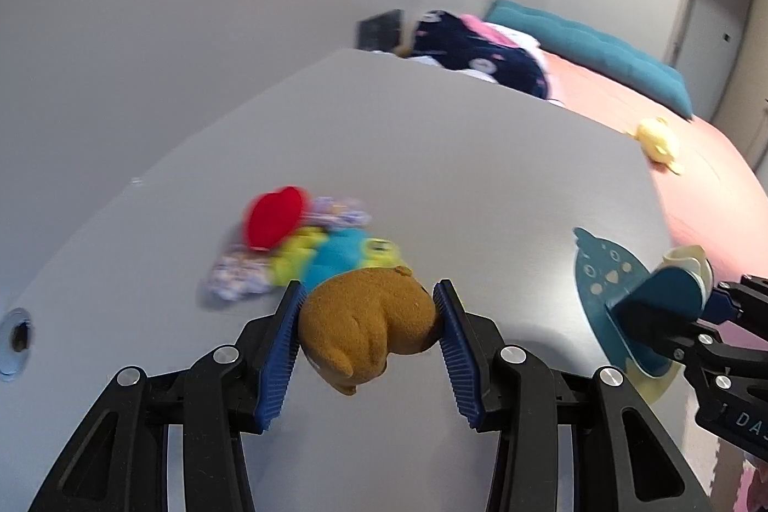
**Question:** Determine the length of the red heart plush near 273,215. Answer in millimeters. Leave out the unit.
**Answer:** 49

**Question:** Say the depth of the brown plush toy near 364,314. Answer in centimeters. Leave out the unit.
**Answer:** 9.5

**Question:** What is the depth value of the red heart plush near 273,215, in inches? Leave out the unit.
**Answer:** 7.9

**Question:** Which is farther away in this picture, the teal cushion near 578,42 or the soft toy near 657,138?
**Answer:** teal cushion

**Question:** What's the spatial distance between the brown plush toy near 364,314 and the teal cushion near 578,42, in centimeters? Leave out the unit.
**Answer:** 203.4

